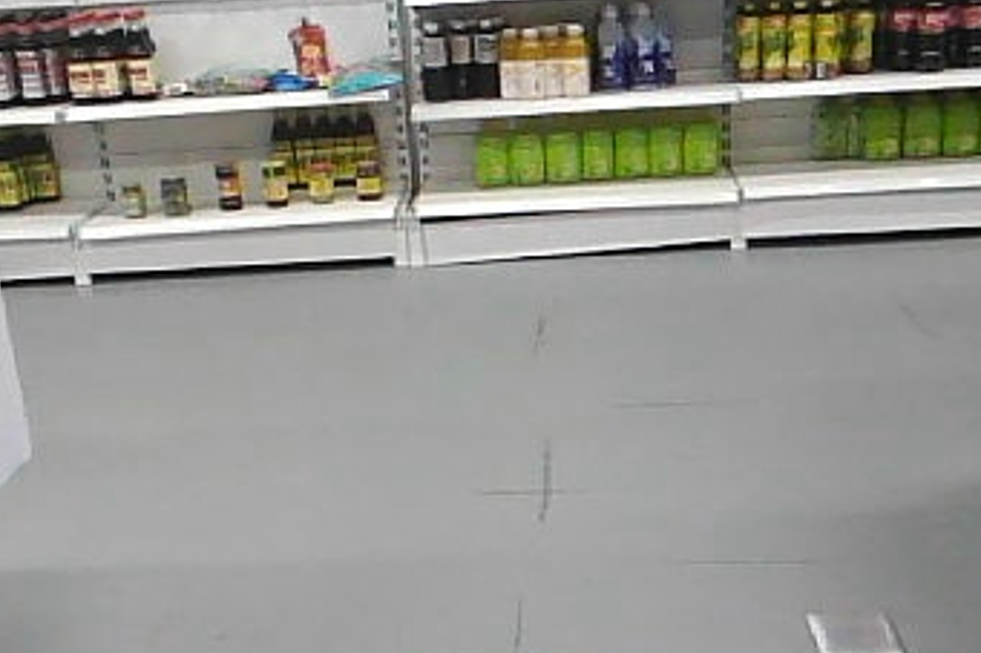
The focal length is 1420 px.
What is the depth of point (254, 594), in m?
2.216
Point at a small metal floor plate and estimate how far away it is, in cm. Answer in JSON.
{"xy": [844, 634], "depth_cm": 198.0}
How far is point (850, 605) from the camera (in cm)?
205.4
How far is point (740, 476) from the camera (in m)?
2.506
